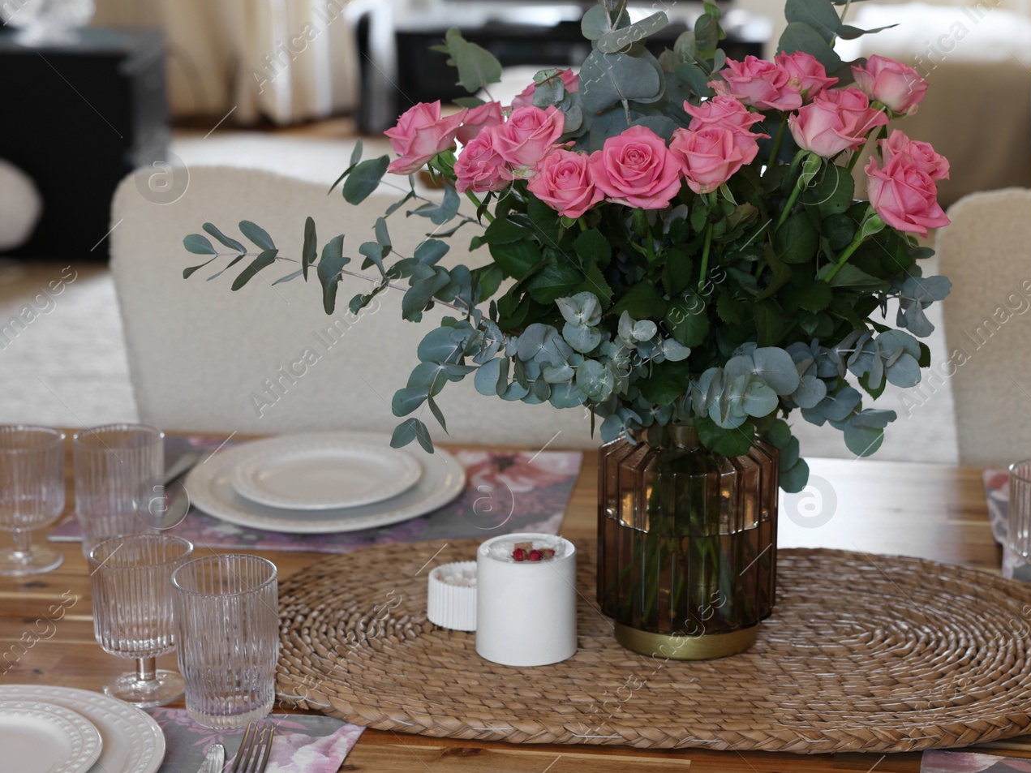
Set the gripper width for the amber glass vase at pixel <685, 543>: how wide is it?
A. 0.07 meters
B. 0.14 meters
B.
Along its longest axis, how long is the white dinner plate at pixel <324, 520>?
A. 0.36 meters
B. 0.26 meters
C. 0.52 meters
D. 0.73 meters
B.
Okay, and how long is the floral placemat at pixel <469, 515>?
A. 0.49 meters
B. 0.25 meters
A.
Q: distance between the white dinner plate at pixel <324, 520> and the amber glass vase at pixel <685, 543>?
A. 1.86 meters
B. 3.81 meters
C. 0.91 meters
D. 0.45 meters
D.
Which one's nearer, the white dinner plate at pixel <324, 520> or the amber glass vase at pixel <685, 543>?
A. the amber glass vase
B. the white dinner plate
A.
